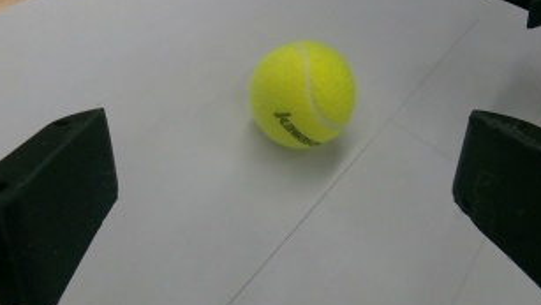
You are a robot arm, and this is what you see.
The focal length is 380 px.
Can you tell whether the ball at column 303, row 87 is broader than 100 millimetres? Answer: nope
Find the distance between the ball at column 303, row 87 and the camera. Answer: Close to 0.213 metres.
